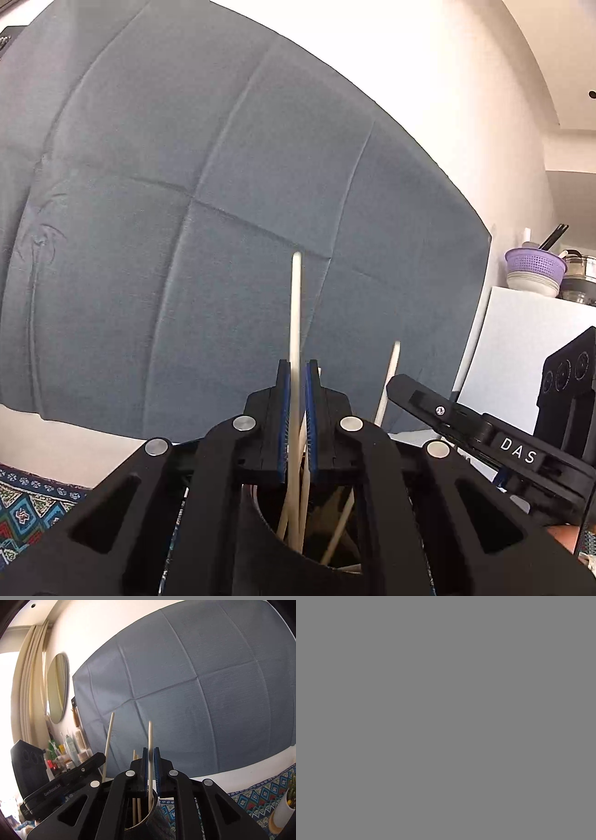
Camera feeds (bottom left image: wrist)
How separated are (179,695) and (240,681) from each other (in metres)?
0.184

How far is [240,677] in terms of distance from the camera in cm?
21.2

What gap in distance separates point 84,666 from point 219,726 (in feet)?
2.045

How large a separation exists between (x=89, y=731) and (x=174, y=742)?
42.8cm

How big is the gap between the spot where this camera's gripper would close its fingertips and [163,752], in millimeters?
247

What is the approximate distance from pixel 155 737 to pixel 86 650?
0.550 m

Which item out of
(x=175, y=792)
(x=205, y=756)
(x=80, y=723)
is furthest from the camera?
(x=80, y=723)

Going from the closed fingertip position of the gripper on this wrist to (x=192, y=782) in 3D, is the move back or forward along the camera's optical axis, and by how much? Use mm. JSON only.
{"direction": "back", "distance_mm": 57}

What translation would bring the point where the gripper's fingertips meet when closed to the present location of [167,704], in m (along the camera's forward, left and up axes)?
(0.194, -0.057, 0.088)

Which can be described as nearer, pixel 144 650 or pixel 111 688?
pixel 144 650

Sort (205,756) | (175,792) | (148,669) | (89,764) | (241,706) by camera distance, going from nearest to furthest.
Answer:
1. (175,792)
2. (89,764)
3. (241,706)
4. (205,756)
5. (148,669)

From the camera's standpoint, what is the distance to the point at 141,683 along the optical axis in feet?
1.140

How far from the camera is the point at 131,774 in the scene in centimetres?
7.7

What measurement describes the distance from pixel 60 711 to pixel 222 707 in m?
0.918

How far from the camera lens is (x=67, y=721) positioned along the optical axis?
2.092 ft

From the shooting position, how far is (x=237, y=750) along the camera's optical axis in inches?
9.93

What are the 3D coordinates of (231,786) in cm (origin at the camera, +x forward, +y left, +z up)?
(23.9, -25.7, -19.5)

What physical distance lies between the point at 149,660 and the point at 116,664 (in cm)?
13.6

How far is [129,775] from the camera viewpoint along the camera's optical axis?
0.250 ft

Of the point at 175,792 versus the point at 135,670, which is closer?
the point at 175,792

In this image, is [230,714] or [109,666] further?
[109,666]

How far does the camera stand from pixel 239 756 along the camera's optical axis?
0.824ft

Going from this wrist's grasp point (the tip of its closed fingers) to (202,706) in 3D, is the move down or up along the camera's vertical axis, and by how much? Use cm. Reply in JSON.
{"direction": "up", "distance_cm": 8.3}

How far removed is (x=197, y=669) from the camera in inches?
10.38

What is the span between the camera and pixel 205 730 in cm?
29.0

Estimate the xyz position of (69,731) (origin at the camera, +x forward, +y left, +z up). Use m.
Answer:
(0.654, 0.548, -0.057)

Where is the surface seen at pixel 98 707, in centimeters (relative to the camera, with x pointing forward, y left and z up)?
(46.0, 21.6, 7.0)
